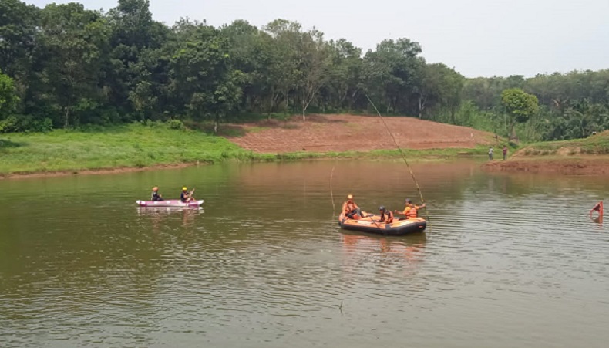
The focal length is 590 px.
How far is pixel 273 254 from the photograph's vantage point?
24.0m

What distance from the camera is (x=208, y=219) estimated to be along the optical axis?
1270 inches

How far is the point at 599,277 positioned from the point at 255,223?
54.1ft

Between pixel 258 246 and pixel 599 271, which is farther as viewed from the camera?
pixel 258 246

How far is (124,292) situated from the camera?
63.3 ft

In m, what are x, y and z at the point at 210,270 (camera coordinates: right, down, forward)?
(-3.46, 3.56, 21.67)

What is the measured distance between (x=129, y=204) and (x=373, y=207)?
15354 mm

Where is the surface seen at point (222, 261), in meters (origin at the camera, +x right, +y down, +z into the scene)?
(-3.20, 3.43, 22.88)

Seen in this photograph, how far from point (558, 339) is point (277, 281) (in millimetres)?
9091

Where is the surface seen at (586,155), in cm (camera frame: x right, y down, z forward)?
(2741, -180, 5706)

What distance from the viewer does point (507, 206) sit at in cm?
3562

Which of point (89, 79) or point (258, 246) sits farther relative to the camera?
point (89, 79)

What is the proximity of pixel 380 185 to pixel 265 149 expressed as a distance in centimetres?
3541

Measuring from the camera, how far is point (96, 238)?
27.4m

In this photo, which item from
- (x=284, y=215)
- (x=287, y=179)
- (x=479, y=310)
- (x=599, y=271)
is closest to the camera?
(x=479, y=310)

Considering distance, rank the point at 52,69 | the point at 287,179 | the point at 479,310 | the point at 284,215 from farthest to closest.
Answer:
the point at 52,69 > the point at 287,179 > the point at 284,215 > the point at 479,310

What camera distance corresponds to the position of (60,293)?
19.1 metres

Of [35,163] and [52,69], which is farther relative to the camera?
[52,69]

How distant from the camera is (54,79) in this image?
71.9 meters

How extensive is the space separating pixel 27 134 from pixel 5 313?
2195 inches

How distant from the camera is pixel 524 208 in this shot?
114ft

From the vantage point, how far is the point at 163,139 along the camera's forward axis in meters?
74.9

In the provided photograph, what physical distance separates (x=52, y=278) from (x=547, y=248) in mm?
19561
